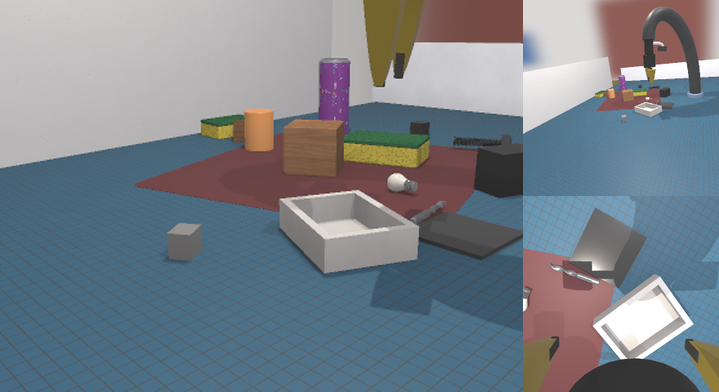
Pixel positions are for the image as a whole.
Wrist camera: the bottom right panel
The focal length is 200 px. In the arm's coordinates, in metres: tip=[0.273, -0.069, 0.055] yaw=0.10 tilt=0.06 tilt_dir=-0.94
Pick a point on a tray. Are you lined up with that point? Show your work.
Tray: at (642, 320)
Where the gripper would land: (614, 299)
Offset right in the image ≈ 0.044 m
Offset up in the image ≈ -0.033 m
Image right, in the arm's axes = (cos(yaw), sin(yaw)) = (cos(0.10), sin(0.10)) = (0.995, 0.100)
Image up, in the arm's axes = (-sin(yaw), cos(yaw)) = (-0.100, 0.995)
Move = offset right × image right + offset up × image up = 0.044 × (0.995, 0.100) + (-0.033) × (-0.100, 0.995) = (0.047, -0.028) m
Target = tip + move = (0.273, -0.069) + (0.047, -0.028) = (0.320, -0.097) m
Distance to move = √(0.047² + (-0.028)²) = 0.055 m
Lined up (within 0.02 m)? 0.055 ≥ 0.02, so no
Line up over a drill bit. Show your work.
Drill bit: at (575, 274)
Where the gripper would land: (614, 299)
Offset right in the image ≈ -0.057 m
Offset up in the image ≈ 0.038 m
Image right, in the arm's axes = (cos(yaw), sin(yaw)) = (cos(0.10), sin(0.10)) = (0.995, 0.100)
Image up, in the arm's axes = (-sin(yaw), cos(yaw)) = (-0.100, 0.995)
Move = offset right × image right + offset up × image up = -0.057 × (0.995, 0.100) + 0.038 × (-0.100, 0.995) = (-0.061, 0.032) m
Target = tip + move = (0.273, -0.069) + (-0.061, 0.032) = (0.212, -0.037) m
Distance to move = √((-0.061)² + 0.032²) = 0.069 m
Lined up to begin with (within 0.02 m)? 0.069 ≥ 0.02, so no
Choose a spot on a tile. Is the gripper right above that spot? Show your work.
Tile: at (607, 248)
Where the gripper would land: (614, 299)
Offset right in the image ≈ -0.012 m
Offset up in the image ≈ 0.075 m
Image right, in the arm's axes = (cos(yaw), sin(yaw)) = (cos(0.10), sin(0.10)) = (0.995, 0.100)
Image up, in the arm's axes = (-sin(yaw), cos(yaw)) = (-0.100, 0.995)
Move = offset right × image right + offset up × image up = -0.012 × (0.995, 0.100) + 0.075 × (-0.100, 0.995) = (-0.019, 0.073) m
Target = tip + move = (0.273, -0.069) + (-0.019, 0.073) = (0.254, 0.004) m
Distance to move = √((-0.019)² + 0.073²) = 0.075 m
Lined up (within 0.02 m)? 0.075 ≥ 0.02, so no
